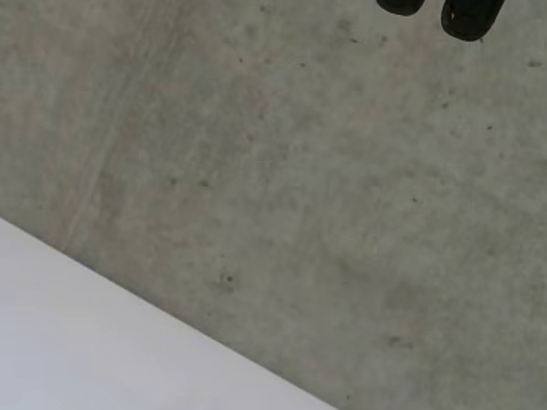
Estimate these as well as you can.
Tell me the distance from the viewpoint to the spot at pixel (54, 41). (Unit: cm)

69.9 centimeters

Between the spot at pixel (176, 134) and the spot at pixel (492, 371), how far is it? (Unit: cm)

44.6 centimeters

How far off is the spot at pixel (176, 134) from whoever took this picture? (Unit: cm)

69.5 centimeters

